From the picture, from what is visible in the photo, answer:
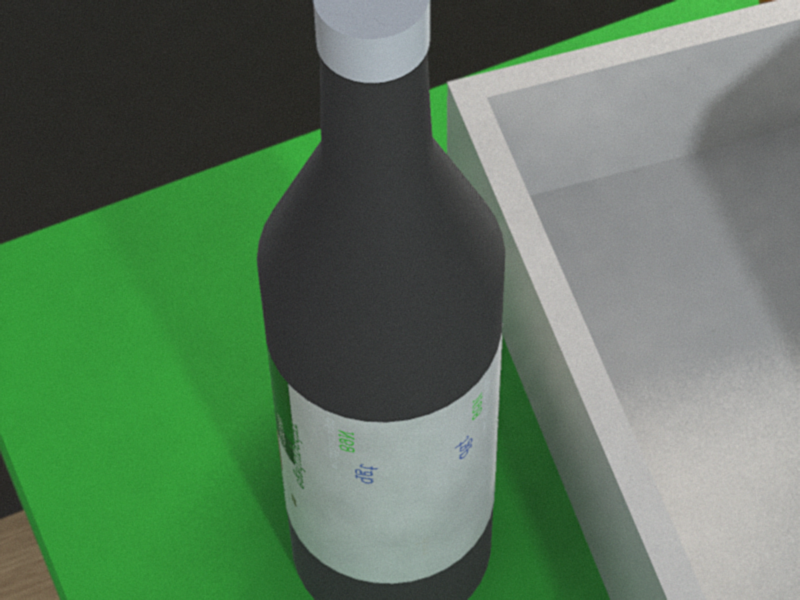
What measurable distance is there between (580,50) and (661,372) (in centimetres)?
13.2

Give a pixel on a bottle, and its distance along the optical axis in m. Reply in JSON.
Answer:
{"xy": [383, 328], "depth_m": 0.596}

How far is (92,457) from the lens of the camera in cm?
80.0

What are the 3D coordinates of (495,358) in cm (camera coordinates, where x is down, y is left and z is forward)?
(1.9, -3.0, 64.7)

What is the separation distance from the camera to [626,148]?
33.82 inches

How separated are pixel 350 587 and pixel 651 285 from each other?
0.638ft

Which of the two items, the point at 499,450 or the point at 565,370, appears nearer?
the point at 565,370

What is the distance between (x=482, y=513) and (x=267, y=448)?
0.379ft

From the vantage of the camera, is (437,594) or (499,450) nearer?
(437,594)

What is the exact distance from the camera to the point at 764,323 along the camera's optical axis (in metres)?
0.827

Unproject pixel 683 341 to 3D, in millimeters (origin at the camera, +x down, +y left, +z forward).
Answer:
(17, -114, 823)

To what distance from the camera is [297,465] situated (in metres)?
0.682

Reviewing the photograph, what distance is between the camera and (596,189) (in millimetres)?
867

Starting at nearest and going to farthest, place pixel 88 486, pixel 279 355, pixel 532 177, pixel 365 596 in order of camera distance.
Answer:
pixel 279 355
pixel 365 596
pixel 88 486
pixel 532 177

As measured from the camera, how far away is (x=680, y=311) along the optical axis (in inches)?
32.71

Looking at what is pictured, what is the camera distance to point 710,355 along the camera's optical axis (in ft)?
2.686

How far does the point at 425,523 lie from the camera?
2.266 feet

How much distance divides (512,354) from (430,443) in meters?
0.177
